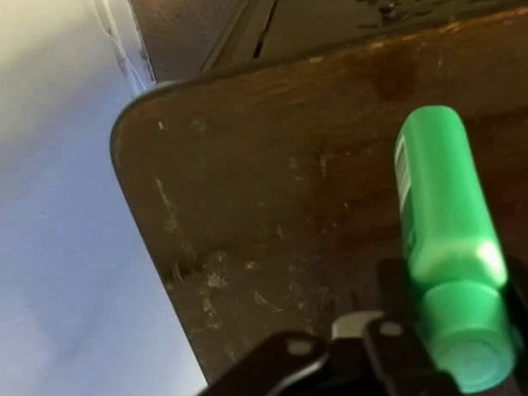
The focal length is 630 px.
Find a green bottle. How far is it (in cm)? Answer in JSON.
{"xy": [450, 238], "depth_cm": 15.7}
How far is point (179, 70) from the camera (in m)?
1.017
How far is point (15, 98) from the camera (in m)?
0.645
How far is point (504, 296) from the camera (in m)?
0.158
